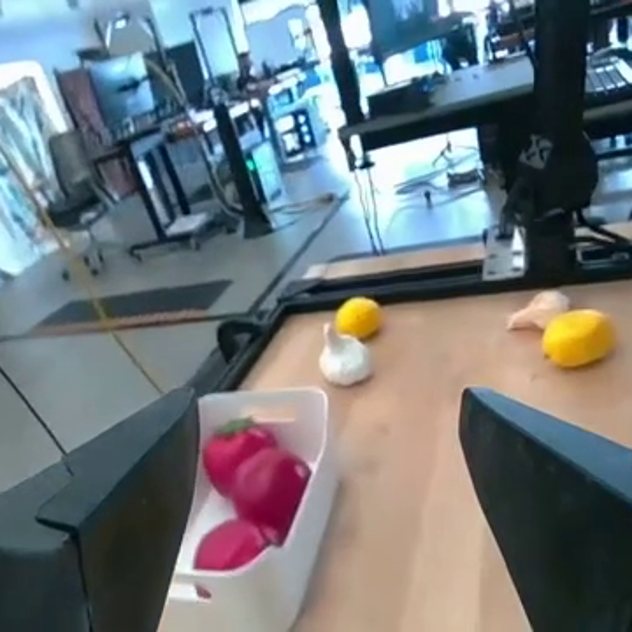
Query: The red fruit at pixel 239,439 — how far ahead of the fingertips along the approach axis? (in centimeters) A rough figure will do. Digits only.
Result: 34
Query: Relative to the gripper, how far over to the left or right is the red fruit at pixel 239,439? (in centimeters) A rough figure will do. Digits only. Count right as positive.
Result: -5
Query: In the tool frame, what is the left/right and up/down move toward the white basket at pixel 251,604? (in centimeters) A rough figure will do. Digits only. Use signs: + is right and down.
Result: (-3, 24)
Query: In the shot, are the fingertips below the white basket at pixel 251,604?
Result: no
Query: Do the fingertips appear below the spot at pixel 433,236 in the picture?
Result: yes
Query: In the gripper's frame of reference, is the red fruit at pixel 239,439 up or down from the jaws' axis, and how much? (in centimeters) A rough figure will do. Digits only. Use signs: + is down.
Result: 21
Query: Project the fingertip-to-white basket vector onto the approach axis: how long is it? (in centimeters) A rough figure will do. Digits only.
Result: 18
